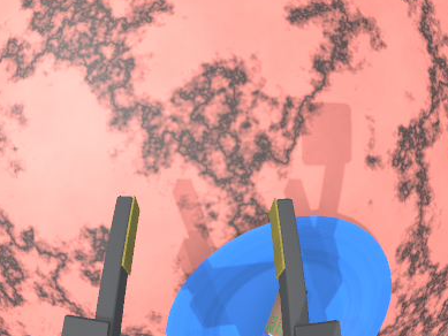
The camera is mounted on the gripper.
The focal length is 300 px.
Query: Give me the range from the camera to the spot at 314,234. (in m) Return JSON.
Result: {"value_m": 0.197}
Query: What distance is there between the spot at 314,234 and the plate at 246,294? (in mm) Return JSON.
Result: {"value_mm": 67}
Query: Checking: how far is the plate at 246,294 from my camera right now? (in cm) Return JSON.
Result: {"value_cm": 20.6}
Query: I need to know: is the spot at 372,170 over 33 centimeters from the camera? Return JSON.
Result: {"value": false}
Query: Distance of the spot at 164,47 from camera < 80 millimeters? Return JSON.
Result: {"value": false}
